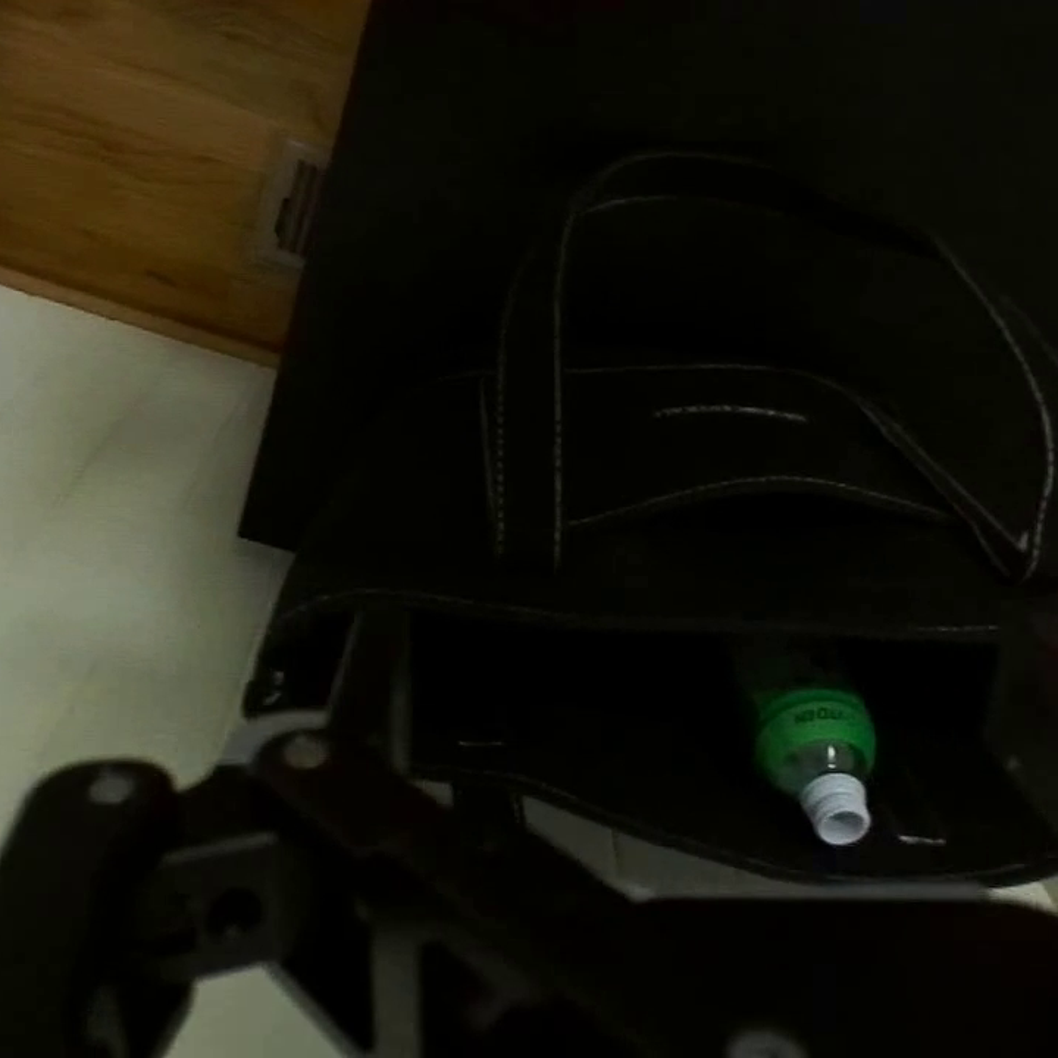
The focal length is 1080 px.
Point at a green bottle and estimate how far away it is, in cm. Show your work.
Pixel: (817, 732)
Opposite edges: (754, 754), (875, 729)
Apparent size = √((875 − 754)² + (754 − 729)²) = 124 px
Physical size ≈ 6.4 cm
Distance = focal length × physical size ÷ apparent size = 1080 × 6.4 ÷ 124 = 55.7 cm
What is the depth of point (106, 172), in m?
1.115
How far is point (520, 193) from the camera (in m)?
0.704
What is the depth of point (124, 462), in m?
0.915
